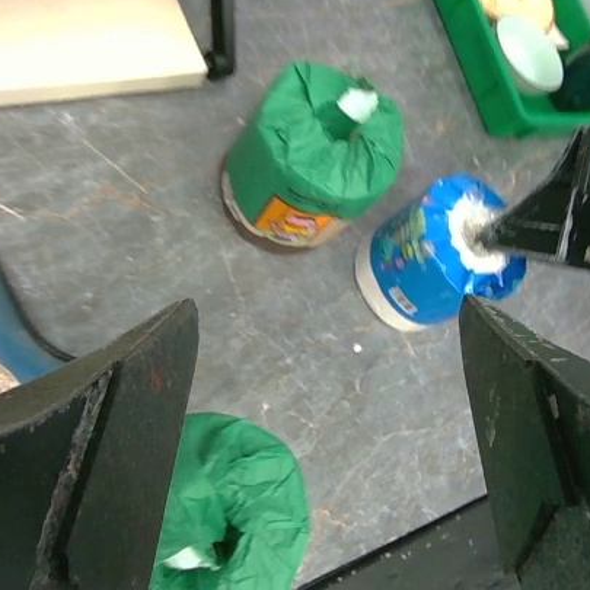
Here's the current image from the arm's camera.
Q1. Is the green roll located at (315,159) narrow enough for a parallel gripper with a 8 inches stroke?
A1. yep

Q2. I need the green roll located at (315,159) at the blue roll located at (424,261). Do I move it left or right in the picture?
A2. right

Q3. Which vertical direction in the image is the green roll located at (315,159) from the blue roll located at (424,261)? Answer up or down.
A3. up

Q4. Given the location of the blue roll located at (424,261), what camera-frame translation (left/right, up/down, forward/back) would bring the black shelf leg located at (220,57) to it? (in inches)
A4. 6.6 right, 6.9 down and 2.5 back

